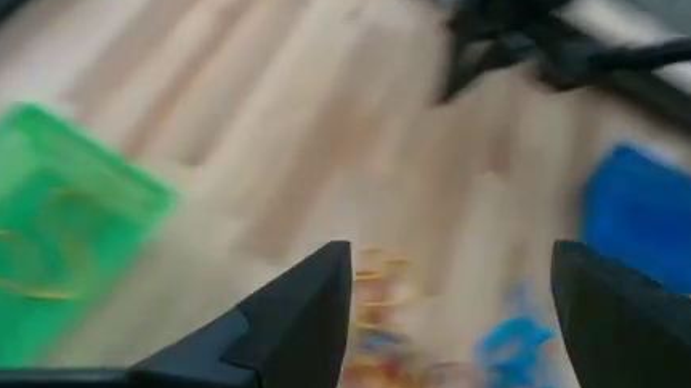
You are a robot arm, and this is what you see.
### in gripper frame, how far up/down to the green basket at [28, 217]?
Go 8.6 cm down.

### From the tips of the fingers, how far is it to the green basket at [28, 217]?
34.7 cm from the fingertips.

